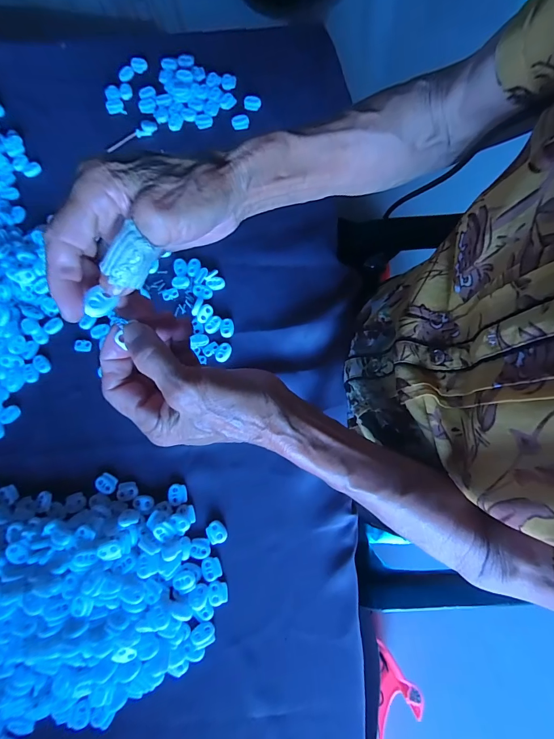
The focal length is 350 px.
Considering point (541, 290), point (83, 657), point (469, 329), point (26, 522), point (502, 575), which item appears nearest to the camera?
point (541, 290)

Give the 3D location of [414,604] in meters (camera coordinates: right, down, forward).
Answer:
(0.143, 0.240, 0.329)

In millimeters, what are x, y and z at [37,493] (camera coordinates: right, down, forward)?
(-245, 132, 384)

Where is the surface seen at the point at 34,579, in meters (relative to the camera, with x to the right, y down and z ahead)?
(-0.220, 0.196, 0.333)

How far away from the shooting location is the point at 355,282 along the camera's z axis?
1.387 ft

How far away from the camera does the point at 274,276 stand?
0.43 m

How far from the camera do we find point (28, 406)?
417mm

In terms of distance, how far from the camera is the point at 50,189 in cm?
50.5

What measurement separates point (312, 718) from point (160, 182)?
0.44 metres

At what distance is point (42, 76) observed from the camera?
538 mm

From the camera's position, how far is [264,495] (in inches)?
14.06

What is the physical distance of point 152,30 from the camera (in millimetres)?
1830

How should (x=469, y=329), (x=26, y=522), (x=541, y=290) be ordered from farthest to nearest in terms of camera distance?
(x=26, y=522)
(x=469, y=329)
(x=541, y=290)

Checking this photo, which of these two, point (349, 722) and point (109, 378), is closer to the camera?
point (109, 378)

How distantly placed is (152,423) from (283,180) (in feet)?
0.61

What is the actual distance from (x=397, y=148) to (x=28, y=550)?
1.609 ft

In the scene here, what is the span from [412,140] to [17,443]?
0.49 metres

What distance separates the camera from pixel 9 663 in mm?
321

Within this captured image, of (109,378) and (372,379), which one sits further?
(372,379)

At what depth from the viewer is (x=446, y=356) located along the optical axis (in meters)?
0.29

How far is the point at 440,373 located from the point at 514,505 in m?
0.13

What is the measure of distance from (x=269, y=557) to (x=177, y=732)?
0.17 m

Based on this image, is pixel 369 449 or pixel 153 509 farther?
pixel 153 509
